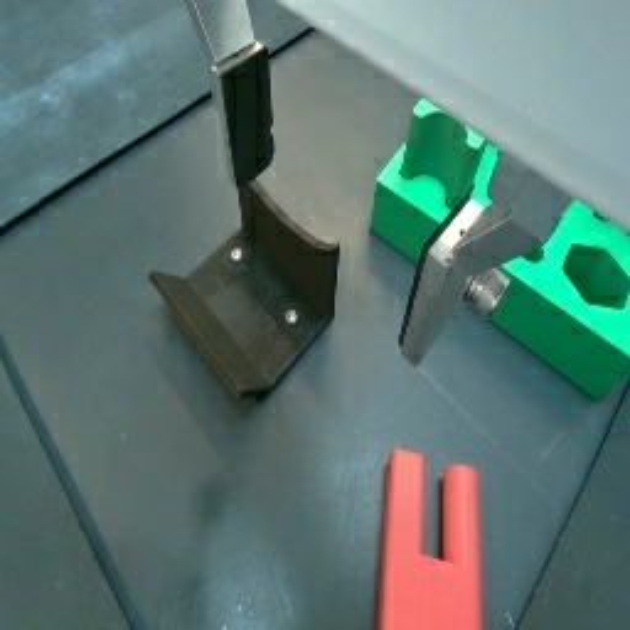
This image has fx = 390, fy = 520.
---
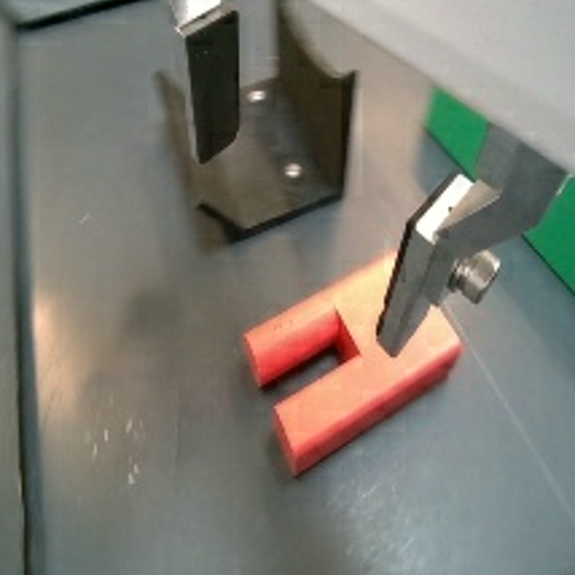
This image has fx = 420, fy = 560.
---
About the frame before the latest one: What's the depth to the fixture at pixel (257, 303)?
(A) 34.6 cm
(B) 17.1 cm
(A)

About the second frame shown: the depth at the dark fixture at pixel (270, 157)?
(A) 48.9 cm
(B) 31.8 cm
(B)

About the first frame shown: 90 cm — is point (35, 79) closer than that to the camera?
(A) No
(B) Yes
(B)

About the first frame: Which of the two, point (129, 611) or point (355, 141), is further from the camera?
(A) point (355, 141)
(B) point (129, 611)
(A)

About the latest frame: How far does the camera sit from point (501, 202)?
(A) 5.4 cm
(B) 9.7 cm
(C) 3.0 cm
(B)

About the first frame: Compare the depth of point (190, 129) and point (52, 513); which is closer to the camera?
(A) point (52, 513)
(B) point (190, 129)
(A)

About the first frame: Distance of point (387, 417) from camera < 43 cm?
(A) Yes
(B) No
(A)

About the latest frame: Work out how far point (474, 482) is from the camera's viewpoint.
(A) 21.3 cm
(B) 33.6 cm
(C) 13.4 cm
(A)

